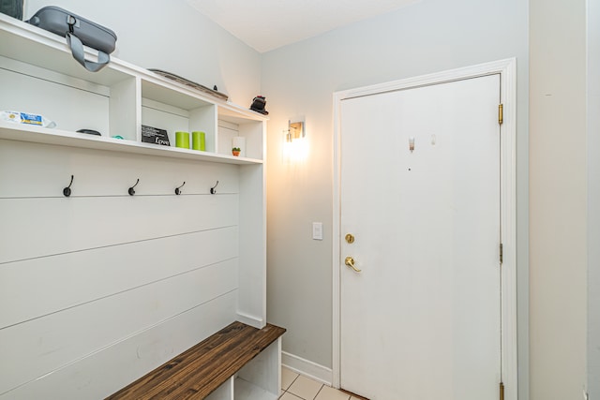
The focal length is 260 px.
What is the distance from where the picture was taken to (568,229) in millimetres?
810

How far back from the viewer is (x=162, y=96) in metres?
1.40

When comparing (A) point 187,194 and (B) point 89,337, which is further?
(A) point 187,194

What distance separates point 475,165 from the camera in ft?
4.74

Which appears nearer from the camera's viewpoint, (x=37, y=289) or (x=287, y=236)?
(x=37, y=289)

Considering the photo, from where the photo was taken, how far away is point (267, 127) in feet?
7.09

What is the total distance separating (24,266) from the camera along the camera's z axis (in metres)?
1.03

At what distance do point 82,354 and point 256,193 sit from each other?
4.10 ft

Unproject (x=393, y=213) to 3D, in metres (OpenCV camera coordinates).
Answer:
(0.59, 0.08, 1.67)

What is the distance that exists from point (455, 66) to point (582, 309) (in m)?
1.34

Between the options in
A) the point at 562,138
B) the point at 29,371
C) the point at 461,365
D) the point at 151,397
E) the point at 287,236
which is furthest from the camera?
the point at 287,236

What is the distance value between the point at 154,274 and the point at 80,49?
1.09 meters

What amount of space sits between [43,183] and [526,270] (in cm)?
228

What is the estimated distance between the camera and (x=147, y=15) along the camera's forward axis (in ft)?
4.68

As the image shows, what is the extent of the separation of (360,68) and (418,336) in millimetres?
1763

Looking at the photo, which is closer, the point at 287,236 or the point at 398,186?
the point at 398,186

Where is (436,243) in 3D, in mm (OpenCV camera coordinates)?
(804, 254, 1547)

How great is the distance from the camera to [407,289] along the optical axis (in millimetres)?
1636

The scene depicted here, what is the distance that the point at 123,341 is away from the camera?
1328 mm

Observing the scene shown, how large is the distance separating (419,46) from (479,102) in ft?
1.66

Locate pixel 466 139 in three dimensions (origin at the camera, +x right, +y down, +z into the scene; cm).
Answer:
(93, -34, 146)

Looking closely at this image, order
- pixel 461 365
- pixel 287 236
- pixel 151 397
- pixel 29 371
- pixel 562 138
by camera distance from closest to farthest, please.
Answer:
pixel 562 138
pixel 29 371
pixel 151 397
pixel 461 365
pixel 287 236

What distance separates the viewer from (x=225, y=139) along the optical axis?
1916 mm
